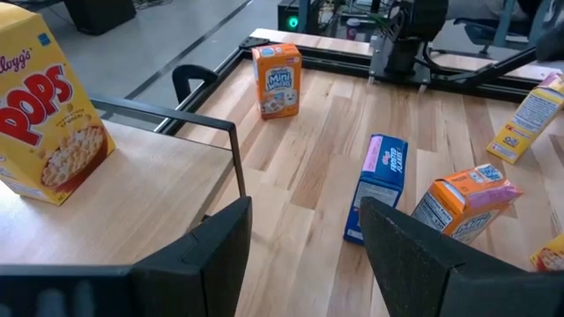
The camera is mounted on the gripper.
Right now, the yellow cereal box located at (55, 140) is 209 mm from the gripper tips.
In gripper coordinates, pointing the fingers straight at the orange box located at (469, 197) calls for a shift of 158 mm to the right and 64 mm down.
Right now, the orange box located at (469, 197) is 217 mm from the gripper tips.
